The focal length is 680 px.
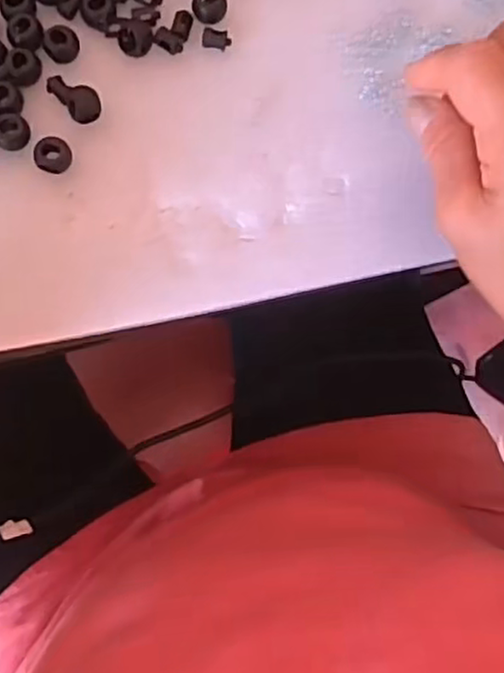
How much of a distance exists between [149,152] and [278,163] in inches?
2.56

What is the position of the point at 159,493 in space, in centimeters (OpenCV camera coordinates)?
(-6.8, 11.5, 49.7)

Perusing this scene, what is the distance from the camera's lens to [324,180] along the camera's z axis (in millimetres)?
336

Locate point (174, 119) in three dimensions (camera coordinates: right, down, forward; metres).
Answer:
(-0.039, -0.109, 0.337)

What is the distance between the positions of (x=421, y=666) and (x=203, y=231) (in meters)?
0.21

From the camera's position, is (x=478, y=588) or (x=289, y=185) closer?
(x=478, y=588)

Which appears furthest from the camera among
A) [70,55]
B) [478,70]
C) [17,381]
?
[17,381]

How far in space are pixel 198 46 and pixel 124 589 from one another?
287 mm

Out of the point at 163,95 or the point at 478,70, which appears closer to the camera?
the point at 478,70

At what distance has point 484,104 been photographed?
0.825 feet

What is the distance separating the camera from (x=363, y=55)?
342 millimetres

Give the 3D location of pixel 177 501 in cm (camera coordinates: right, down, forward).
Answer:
(-5.1, 11.3, 46.5)

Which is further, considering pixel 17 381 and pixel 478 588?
pixel 17 381

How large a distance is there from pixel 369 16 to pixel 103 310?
202mm

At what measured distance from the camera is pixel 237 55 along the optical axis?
1.113 feet

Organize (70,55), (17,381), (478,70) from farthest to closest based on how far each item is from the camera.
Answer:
(17,381) → (70,55) → (478,70)

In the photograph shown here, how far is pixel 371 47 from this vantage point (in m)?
0.34

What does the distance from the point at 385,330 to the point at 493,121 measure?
31.8 cm

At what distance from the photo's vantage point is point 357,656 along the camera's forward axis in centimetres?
25.1

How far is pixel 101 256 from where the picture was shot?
12.83 inches

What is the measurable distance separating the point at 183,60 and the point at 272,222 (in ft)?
0.31

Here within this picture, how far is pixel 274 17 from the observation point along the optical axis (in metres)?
0.34

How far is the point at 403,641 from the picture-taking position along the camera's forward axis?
0.820 feet
